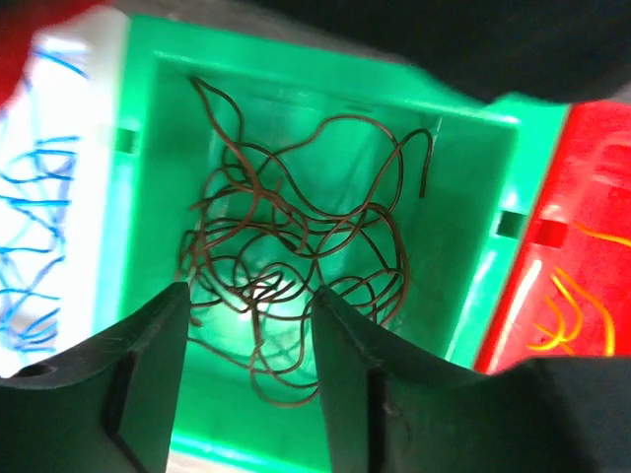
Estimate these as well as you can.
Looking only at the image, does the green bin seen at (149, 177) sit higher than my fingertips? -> Yes.
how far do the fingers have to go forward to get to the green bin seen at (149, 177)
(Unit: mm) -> 21 mm.
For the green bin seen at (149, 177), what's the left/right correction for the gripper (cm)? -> 3.1 cm to the left.
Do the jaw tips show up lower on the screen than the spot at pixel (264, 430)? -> No.
